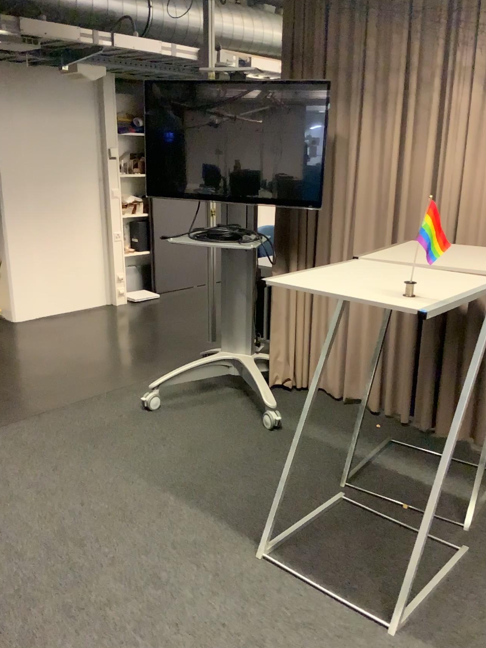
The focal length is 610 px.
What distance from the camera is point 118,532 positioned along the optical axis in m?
2.47

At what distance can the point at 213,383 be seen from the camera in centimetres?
404

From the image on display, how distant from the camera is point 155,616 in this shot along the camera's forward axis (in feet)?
6.67

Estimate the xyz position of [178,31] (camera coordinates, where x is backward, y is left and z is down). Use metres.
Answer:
(-4.24, 0.44, -2.02)

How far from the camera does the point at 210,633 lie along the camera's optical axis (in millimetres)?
1960

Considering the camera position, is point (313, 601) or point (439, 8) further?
point (439, 8)

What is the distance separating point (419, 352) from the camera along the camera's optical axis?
3300mm

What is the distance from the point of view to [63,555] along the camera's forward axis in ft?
7.64

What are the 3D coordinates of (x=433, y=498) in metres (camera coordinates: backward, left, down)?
(-1.99, -0.63, 0.58)

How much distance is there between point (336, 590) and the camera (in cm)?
215

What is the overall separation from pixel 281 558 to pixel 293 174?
2.02 m

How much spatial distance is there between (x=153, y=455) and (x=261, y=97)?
6.57 feet

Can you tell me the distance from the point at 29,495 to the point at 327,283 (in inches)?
66.7

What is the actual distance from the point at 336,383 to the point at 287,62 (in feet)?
6.49

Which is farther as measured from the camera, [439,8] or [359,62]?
[359,62]

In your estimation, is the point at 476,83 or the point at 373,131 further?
the point at 373,131

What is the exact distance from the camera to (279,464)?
3078 mm

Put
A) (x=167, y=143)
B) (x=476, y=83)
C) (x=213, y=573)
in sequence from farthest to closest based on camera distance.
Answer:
(x=167, y=143)
(x=476, y=83)
(x=213, y=573)

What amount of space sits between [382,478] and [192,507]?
0.92 m

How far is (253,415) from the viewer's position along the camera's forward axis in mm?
3623

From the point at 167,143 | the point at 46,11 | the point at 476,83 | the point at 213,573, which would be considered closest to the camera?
the point at 213,573

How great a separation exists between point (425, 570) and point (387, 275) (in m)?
1.12

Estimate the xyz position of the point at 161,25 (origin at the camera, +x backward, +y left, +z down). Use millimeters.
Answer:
(-4152, 550, -2014)
